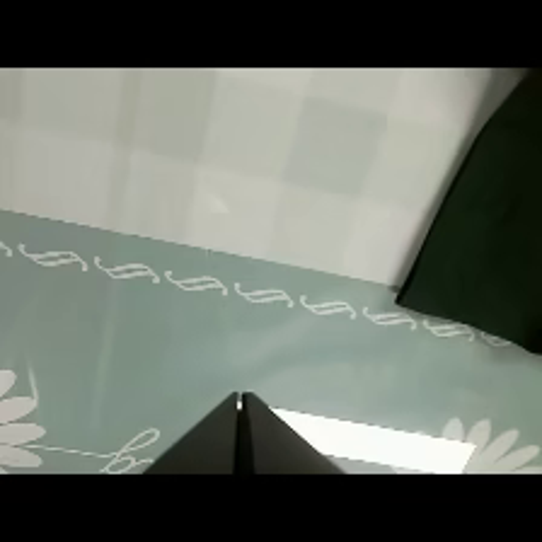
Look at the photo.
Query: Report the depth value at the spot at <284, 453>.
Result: approximately 0.142 metres
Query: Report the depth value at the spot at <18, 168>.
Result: approximately 0.261 metres
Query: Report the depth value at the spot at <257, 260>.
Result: approximately 0.295 metres
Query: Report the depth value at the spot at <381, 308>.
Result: approximately 0.317 metres
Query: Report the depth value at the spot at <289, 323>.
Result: approximately 0.315 metres
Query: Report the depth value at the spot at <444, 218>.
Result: approximately 0.292 metres
